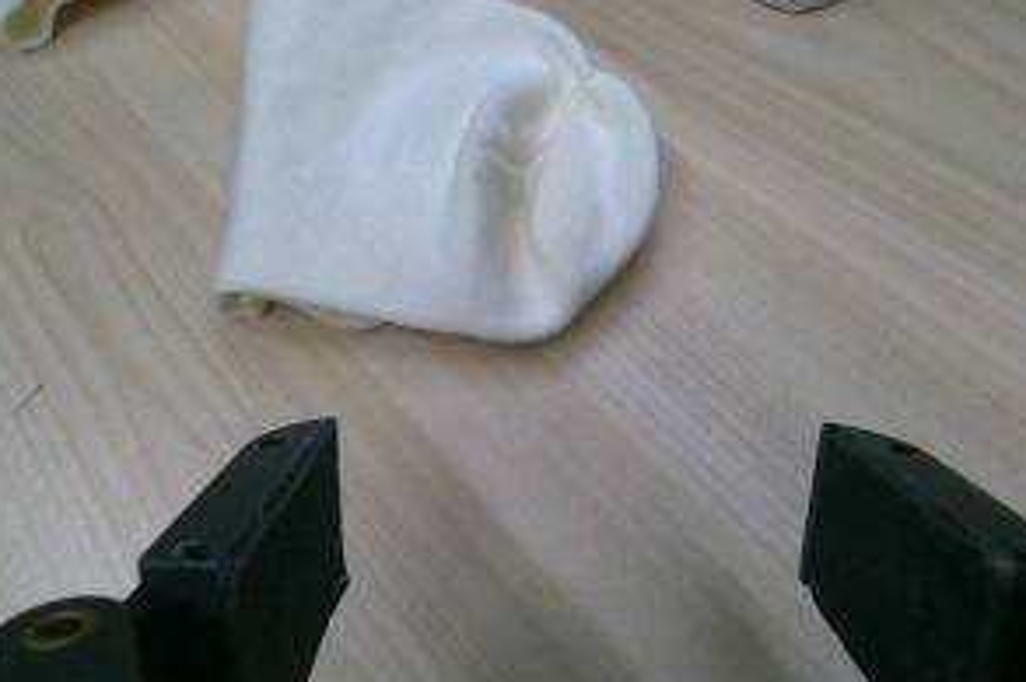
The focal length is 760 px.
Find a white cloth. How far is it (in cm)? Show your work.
Position in the image: (446, 187)
Edges: (244, 139), (657, 193)
Size in the image = sqrt((657 - 244)^2 + (193 - 139)^2) = 417 px
Physical size ≈ 8.4 cm
Depth = focal length * physical size / size in the image = 760 * 8.4 / 417 = 15.3 cm
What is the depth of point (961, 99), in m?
0.164
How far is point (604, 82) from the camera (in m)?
0.159
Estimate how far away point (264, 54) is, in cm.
16.1
